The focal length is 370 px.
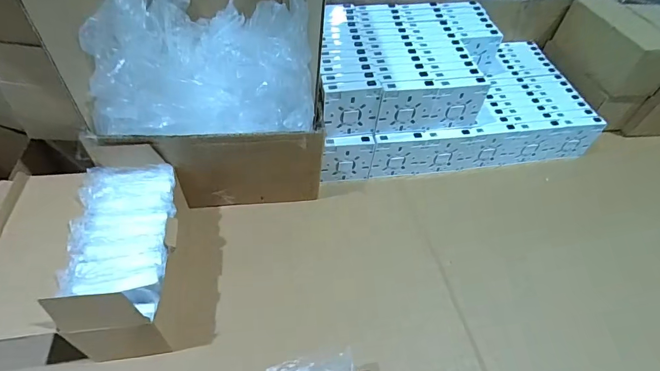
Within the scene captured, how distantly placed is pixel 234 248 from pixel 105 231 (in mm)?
172

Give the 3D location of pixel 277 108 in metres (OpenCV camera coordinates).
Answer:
(-0.073, -0.108, 0.523)

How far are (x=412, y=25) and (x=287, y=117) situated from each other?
31.5 cm

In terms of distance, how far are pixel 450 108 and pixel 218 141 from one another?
0.361 m

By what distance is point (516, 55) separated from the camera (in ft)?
2.618

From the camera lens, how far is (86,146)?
0.468m

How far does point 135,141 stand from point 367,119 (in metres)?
0.327

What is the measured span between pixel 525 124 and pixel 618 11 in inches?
12.07

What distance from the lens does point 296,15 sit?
57.5 centimetres

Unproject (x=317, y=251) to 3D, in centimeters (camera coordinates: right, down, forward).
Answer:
(-2.0, 10.4, 58.6)

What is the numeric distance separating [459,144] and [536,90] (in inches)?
8.80

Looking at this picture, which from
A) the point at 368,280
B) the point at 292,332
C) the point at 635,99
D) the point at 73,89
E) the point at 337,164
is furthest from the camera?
the point at 635,99

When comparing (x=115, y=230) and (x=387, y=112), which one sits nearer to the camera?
(x=115, y=230)

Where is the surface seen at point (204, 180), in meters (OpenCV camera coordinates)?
(-0.183, -0.007, 0.546)

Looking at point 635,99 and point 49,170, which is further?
point 635,99

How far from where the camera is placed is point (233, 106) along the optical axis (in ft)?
1.757

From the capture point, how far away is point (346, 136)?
1.971 feet

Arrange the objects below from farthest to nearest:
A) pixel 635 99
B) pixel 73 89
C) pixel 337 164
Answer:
pixel 635 99
pixel 337 164
pixel 73 89

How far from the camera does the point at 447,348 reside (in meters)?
0.483

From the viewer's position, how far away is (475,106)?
0.605 m

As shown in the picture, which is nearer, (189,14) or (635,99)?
(189,14)

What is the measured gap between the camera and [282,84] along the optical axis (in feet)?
1.699

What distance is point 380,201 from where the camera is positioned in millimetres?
629
